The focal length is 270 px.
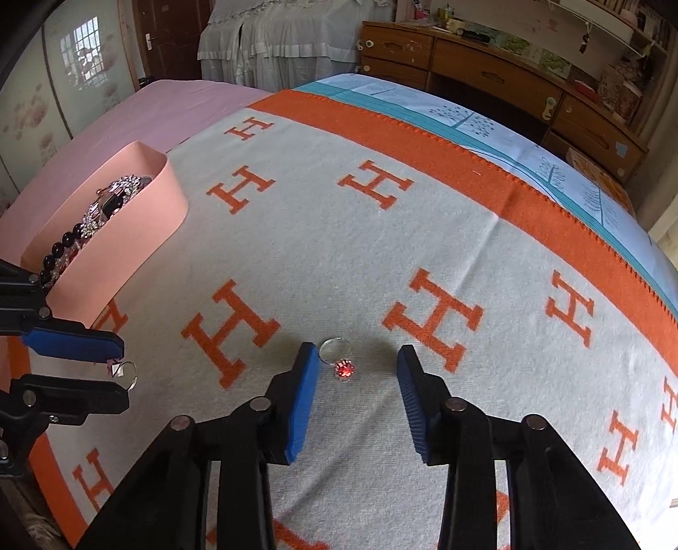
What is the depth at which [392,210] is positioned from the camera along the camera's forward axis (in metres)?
0.18

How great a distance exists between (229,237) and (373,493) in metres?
0.17

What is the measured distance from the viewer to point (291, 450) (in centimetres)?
6.6

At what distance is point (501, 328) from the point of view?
0.433 ft

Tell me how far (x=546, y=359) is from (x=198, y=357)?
7.73 inches

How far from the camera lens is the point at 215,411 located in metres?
0.11

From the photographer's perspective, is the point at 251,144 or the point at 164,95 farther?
the point at 164,95

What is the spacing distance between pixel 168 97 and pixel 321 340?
1261 mm

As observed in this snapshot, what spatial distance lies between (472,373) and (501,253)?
0.291ft

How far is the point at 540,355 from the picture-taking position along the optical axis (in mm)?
121

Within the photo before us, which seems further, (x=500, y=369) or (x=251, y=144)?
(x=251, y=144)

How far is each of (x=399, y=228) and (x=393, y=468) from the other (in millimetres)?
140

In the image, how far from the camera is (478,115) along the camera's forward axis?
30.3 cm

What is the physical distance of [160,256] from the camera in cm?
16.6

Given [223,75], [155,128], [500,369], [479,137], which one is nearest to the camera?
[500,369]

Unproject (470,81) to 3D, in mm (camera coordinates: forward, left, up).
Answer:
(713, -455, 711)

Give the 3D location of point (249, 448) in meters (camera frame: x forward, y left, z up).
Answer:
(0.059, 0.025, -0.046)

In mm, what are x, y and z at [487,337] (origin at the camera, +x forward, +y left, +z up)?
(130, -80, -33)

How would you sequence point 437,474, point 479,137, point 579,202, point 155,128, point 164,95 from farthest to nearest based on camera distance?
point 164,95, point 155,128, point 479,137, point 579,202, point 437,474

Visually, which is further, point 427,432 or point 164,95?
point 164,95

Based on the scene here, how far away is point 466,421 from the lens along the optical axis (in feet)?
0.21

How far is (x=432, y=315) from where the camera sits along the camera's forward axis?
0.453ft

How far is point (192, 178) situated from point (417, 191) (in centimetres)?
19.9
